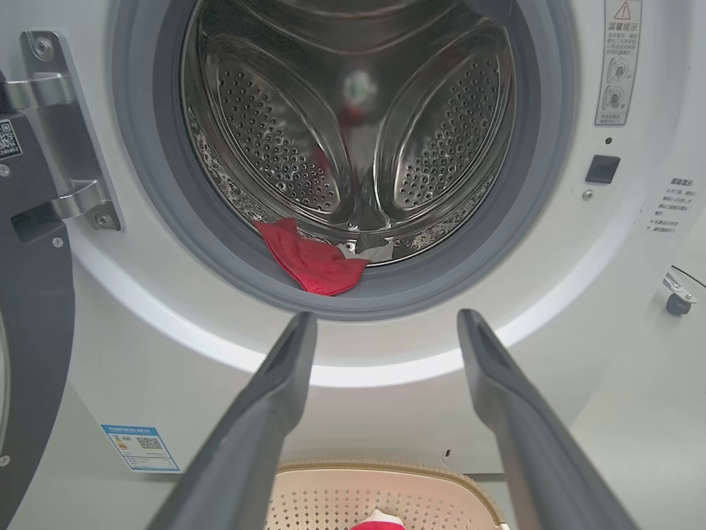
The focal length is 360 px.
[request] Which of the two, the spot at pixel x=149, y=126 or the spot at pixel x=211, y=330, is further from the camera?
[reply] the spot at pixel x=211, y=330
[request] Work out how far the spot at pixel x=396, y=204 is from the spot at pixel x=67, y=319.
[reply] 47.3 cm
[request] Is the spot at pixel x=197, y=272 nearer the camera than the spot at pixel x=348, y=417 is?
[reply] yes
[request] Check whether the spot at pixel x=404, y=313 lies at a greater depth than the spot at pixel x=67, y=319.
[reply] yes
[request] Estimate depth: the spot at pixel x=396, y=204.
[reply] 61.7 cm
